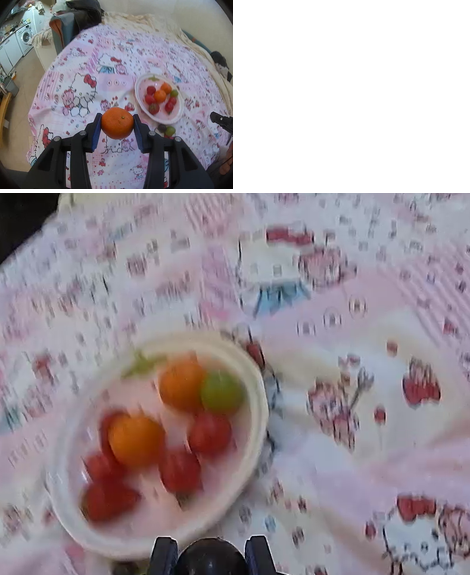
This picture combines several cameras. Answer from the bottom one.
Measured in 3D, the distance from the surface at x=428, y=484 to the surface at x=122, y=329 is 32.4cm.
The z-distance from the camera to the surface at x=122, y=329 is 38.2cm.
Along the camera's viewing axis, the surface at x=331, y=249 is 32.5cm out.
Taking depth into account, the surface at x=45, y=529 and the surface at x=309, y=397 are 24.9cm apart.
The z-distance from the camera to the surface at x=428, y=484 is 18.9cm.
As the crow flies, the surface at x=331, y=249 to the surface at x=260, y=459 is 21.2cm.
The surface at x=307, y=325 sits 28.4cm from the camera.
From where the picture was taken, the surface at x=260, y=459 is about 24.1cm away.
